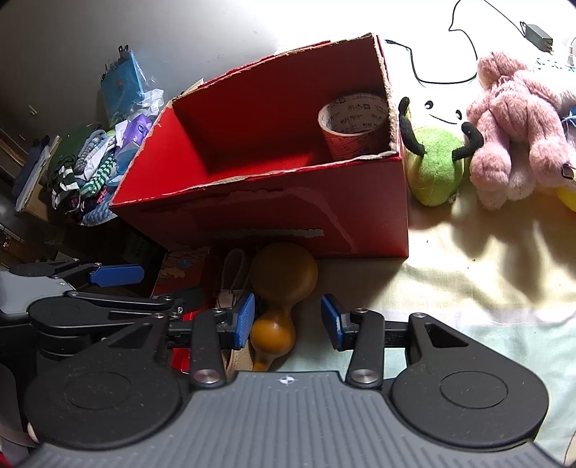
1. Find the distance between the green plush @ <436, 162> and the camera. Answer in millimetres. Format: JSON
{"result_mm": 199}
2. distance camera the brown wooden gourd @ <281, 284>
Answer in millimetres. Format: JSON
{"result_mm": 213}
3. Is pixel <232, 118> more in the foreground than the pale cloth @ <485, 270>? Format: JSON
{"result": false}
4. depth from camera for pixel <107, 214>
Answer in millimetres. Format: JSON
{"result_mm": 587}
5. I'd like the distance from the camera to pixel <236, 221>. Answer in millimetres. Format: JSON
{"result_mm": 217}
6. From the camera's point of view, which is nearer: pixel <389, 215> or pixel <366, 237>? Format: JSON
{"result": "pixel <389, 215>"}
